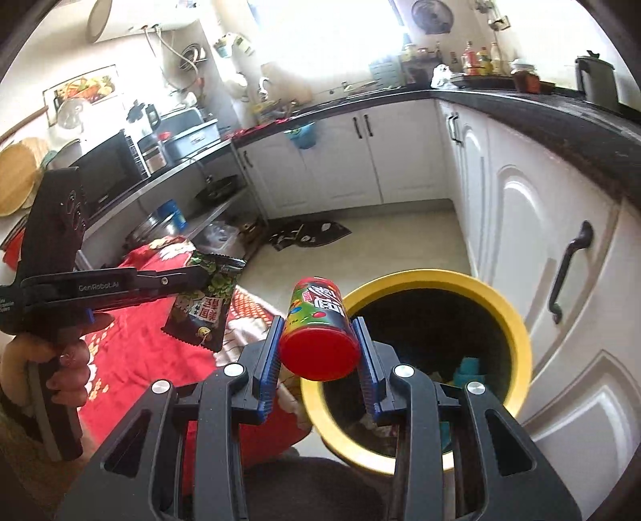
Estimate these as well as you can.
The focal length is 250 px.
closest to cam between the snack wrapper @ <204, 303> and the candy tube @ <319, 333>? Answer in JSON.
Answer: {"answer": "candy tube"}
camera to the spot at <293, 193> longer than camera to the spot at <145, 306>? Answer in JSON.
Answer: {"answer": true}
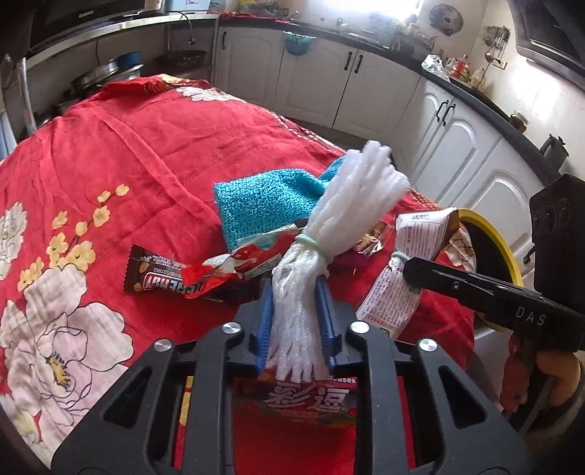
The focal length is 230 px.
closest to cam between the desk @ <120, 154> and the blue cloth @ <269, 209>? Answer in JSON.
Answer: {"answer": "blue cloth"}
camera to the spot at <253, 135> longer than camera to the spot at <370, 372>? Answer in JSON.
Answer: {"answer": true}
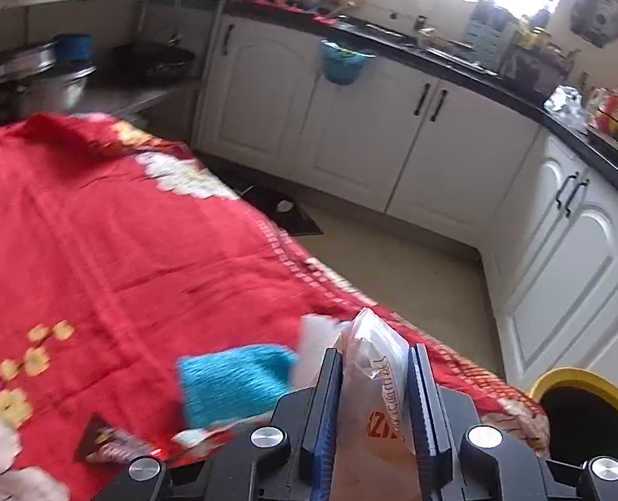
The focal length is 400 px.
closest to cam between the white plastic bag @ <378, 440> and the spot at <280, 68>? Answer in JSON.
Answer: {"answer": "white plastic bag @ <378, 440>"}
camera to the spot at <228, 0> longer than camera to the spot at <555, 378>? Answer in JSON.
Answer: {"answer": true}
